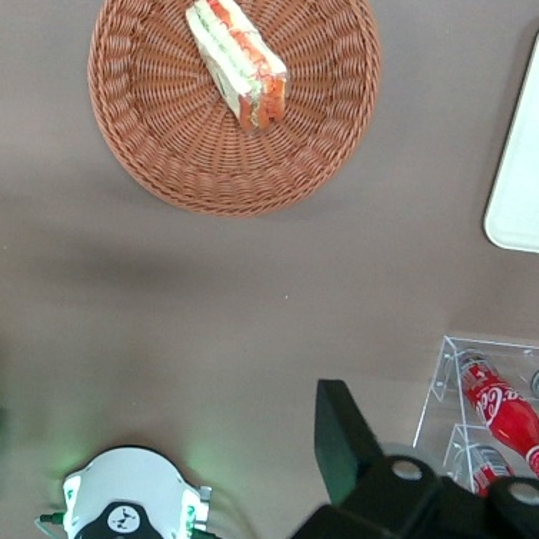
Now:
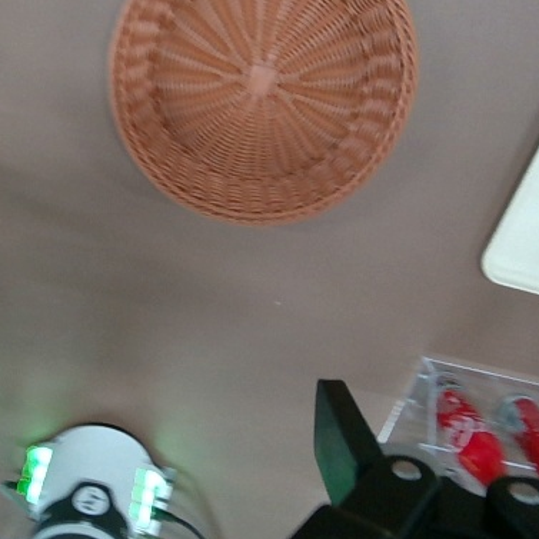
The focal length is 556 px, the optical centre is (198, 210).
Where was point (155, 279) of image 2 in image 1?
[162, 288]
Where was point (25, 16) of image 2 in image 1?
[8, 50]
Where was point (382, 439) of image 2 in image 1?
[413, 429]
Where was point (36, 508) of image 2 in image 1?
[70, 534]
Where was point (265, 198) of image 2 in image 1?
[255, 189]
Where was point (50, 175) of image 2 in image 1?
[49, 197]
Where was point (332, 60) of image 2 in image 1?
[299, 48]
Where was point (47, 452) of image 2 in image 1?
[77, 478]
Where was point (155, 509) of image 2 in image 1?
[193, 530]
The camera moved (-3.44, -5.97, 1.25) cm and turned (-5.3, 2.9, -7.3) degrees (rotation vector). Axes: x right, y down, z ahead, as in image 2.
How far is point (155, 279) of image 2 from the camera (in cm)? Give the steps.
In image 1: (162, 288)
Lens distortion: small
Corrected for the turn = (162, 288) rotated by (5.3, -2.9, 7.3) degrees = (128, 230)
Disparity in y = 230 - 279 = -49 px
Pixels from centre = 230 - 210 = 20 px
Depth = (focal length * move down - pixels from centre * move ahead) / disparity = (556 * (-5.97) - 20 * 1.25) / (-49) = (-3319.32 - 25) / (-49) = -3344.32 / (-49) = 68.3 cm
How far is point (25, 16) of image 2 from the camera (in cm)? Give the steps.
In image 1: (8, 50)
Lens distortion: small
Corrected for the turn = (8, 50) rotated by (5.3, -2.9, 7.3) degrees = (-4, -37)
Disparity in y = -37 - 16 = -53 px
Pixels from centre = -37 - 210 = -247 px
Depth = (focal length * move down - pixels from centre * move ahead) / disparity = (556 * (-5.97) - (-247) * 1.25) / (-53) = (-3319.32 - (-308.75)) / (-53) = -3010.57 / (-53) = 56.8 cm
